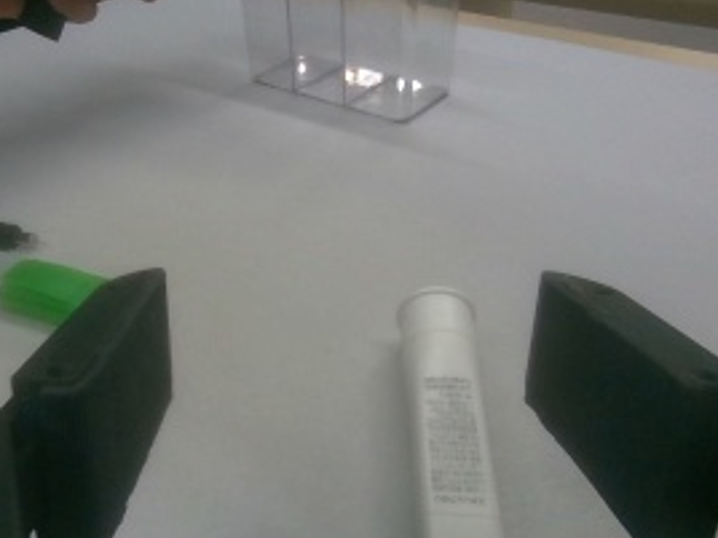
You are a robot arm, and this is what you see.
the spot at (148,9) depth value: 0.529 m
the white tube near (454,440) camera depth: 0.159 m
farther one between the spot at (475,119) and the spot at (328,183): The spot at (475,119)
